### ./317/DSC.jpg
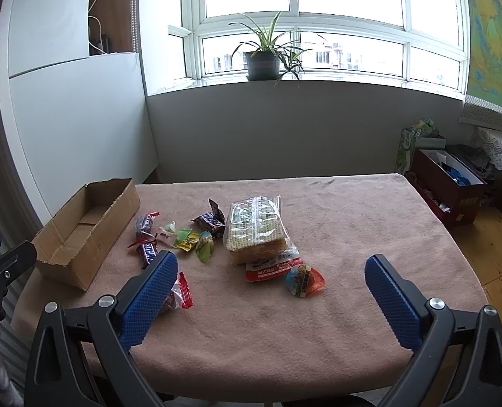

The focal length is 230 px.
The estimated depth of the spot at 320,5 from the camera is 1069 millimeters.
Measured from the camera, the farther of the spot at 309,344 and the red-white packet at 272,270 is the red-white packet at 272,270.
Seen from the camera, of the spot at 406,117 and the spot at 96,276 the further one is the spot at 406,117.
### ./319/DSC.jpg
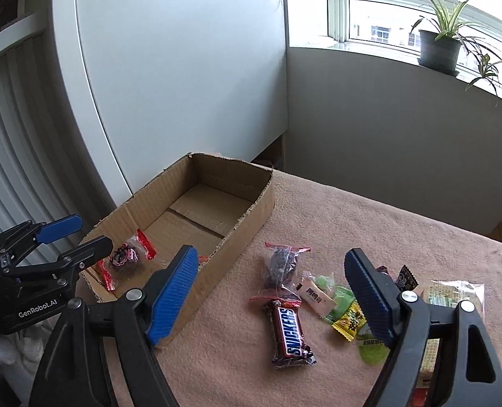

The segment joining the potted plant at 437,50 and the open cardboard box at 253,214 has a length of 677 millimeters.
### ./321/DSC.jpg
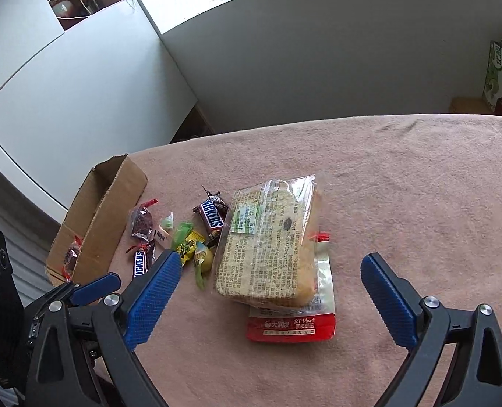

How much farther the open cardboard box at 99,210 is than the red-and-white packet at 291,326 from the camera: 123 millimeters.
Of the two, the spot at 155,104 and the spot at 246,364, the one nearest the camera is the spot at 246,364.
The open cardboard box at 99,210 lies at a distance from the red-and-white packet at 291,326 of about 301 millimeters.
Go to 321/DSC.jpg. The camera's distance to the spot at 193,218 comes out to 288 millimeters.
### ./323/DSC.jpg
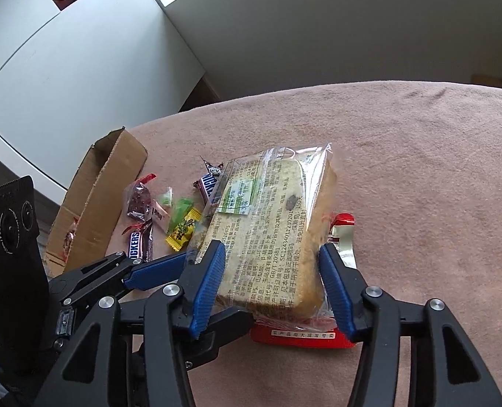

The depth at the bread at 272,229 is 121 millimeters.
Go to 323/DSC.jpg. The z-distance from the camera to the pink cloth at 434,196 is 136 millimeters.
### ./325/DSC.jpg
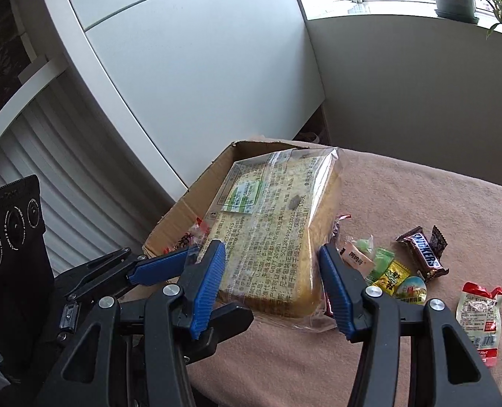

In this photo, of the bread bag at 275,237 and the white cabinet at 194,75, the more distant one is the white cabinet.
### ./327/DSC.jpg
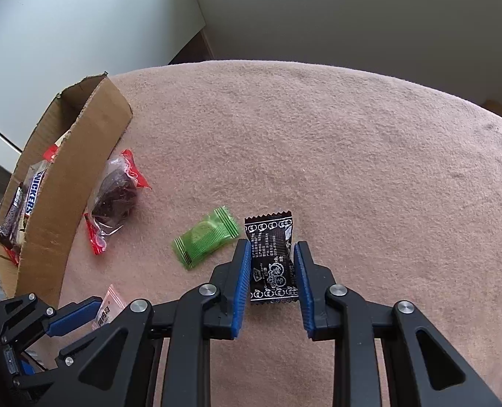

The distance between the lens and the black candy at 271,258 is 117 millimeters.
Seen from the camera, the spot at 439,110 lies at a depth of 141 millimeters.
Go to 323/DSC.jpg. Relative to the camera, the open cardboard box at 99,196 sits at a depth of 270 millimeters.
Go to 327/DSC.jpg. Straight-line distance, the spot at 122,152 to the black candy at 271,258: 151 millimeters.
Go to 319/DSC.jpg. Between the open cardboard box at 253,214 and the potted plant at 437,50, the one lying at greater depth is the potted plant.
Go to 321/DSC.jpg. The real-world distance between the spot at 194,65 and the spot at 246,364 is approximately 847 millimeters.
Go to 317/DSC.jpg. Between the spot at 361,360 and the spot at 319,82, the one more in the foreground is the spot at 361,360.
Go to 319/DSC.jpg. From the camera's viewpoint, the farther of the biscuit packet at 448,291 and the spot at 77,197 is the spot at 77,197.
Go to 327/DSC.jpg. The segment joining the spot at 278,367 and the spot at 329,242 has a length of 84 millimeters.
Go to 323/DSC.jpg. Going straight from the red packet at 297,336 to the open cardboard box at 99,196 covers 298 millimeters.
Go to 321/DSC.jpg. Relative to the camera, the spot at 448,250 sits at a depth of 141 millimeters.
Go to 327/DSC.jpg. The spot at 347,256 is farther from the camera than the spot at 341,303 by 57 millimeters.
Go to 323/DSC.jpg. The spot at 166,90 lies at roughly 622 millimeters from the camera.
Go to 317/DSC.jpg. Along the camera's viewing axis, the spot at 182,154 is 959 millimeters out.
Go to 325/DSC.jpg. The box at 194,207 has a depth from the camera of 384 millimeters.
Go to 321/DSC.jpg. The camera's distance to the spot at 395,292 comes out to 71 millimeters.
